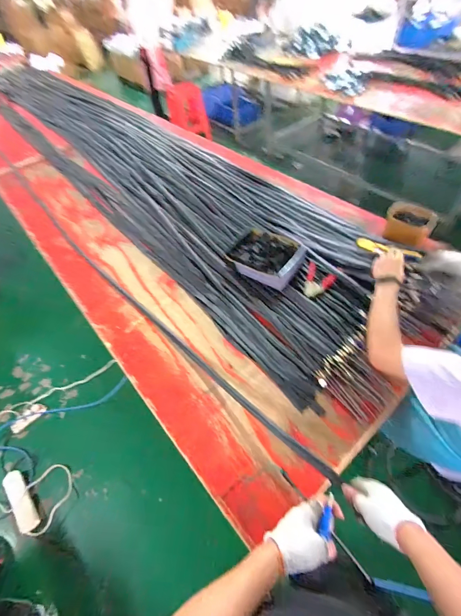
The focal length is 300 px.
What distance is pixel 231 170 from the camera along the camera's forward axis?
5.489ft

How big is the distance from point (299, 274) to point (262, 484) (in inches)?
26.60

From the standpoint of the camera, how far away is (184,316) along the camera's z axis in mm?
1082

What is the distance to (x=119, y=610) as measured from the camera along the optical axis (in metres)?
1.114

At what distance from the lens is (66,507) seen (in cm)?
138.4

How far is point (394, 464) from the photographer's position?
3.988ft

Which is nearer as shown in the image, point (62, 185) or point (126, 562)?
point (126, 562)

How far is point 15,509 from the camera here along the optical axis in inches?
54.39

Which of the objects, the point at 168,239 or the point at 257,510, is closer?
the point at 257,510

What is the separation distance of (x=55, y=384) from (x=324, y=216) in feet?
5.937

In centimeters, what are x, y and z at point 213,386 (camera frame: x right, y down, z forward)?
(-4.9, 23.1, 88.3)

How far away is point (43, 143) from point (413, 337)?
2.396 meters

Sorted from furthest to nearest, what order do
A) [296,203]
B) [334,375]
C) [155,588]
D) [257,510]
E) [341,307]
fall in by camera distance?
[296,203], [155,588], [341,307], [334,375], [257,510]

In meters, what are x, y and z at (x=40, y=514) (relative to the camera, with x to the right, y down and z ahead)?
(-0.874, 0.947, 1.368)

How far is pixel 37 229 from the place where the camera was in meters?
1.447

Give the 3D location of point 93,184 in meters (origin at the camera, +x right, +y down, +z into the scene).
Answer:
(-0.773, -0.696, 1.678)

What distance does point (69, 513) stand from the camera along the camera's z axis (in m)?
1.369

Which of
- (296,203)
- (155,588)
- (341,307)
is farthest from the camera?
(296,203)

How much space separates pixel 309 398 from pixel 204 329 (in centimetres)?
41.0

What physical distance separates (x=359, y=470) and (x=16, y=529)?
1540 millimetres

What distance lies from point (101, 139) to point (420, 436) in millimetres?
2325

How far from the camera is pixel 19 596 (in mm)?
1176

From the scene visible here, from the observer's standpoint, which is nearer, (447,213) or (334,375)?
(334,375)
